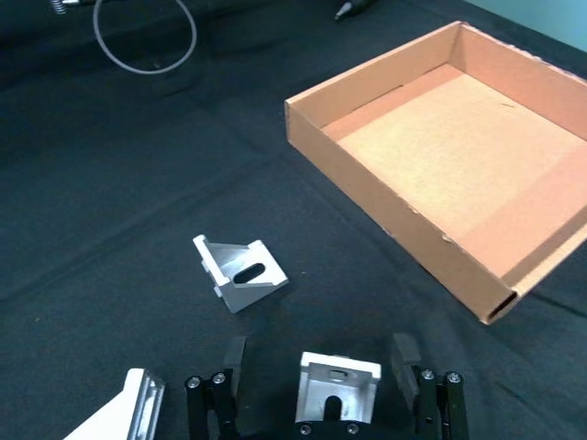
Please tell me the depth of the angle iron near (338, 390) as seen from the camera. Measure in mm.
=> Maybe 173 mm.
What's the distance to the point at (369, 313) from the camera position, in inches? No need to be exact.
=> Depth: 9 in.
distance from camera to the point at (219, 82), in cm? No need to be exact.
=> The depth is 36 cm.
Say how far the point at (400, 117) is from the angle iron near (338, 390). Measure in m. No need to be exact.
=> 0.24 m
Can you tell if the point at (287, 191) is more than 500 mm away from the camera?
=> no
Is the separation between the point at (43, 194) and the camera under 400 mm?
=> yes
